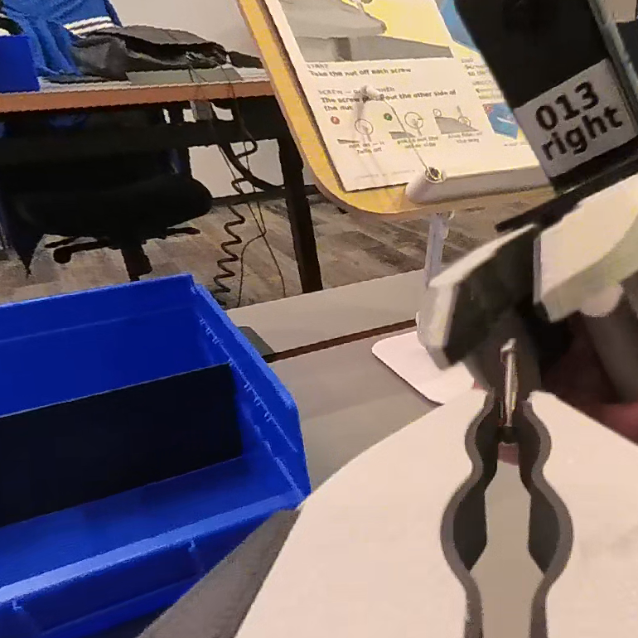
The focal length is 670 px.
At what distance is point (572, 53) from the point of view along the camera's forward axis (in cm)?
24.2

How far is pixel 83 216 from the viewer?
238.2 cm

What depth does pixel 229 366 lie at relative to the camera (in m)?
0.494

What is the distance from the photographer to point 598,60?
240 mm

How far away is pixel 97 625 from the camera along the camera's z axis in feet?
1.194

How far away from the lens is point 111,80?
208.8 cm

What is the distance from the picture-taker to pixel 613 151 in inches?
9.97
